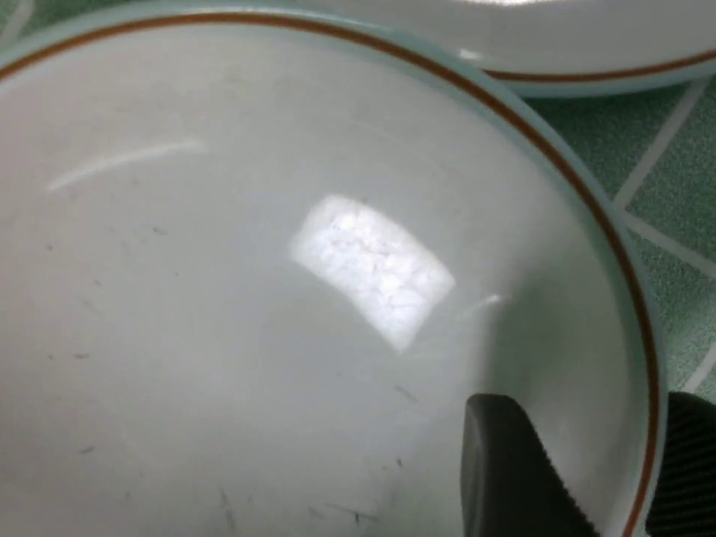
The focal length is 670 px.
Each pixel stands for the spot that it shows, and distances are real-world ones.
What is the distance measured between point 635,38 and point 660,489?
0.07 meters

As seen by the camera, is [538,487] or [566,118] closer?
[538,487]

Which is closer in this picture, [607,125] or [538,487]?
[538,487]

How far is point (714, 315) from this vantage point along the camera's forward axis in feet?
0.46

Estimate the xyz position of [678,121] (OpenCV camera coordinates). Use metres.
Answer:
(0.059, -0.027, 0.130)

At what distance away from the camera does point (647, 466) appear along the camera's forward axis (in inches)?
4.37

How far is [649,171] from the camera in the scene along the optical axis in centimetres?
13.2

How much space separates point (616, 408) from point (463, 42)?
0.06 metres

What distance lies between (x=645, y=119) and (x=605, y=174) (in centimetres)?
1.2

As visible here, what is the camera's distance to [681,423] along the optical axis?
0.11m

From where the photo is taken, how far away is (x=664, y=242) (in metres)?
0.14

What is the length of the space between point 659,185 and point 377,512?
8.5cm

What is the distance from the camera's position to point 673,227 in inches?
5.31

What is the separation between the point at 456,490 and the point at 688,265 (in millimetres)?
64

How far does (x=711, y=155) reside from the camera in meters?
0.13

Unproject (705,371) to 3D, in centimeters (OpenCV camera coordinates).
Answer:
(7.1, 2.1, 14.3)

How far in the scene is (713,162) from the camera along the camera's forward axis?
133mm

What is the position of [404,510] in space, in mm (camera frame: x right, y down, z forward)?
(9, 49, 138)

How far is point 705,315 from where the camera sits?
0.460ft
